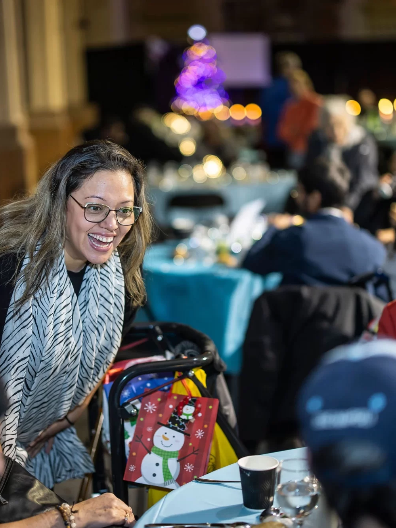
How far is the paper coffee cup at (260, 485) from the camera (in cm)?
154.4
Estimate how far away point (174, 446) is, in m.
2.041
